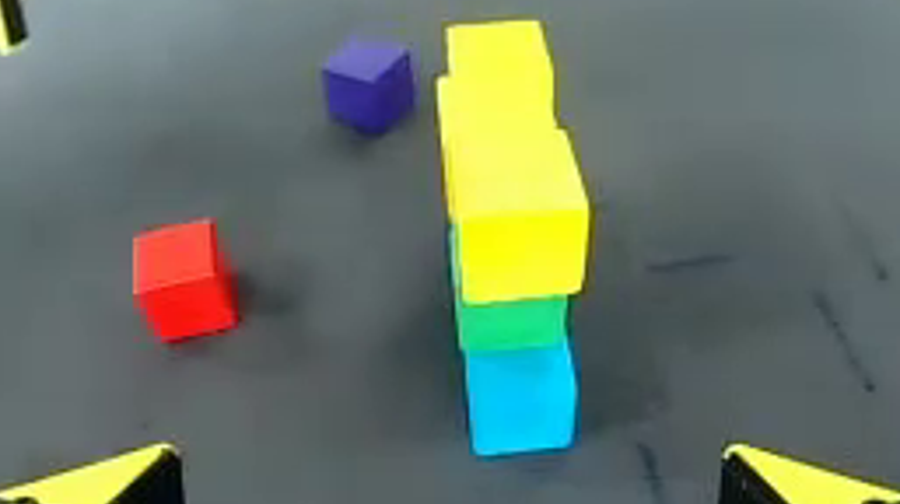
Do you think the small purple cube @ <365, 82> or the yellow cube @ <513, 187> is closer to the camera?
yellow cube
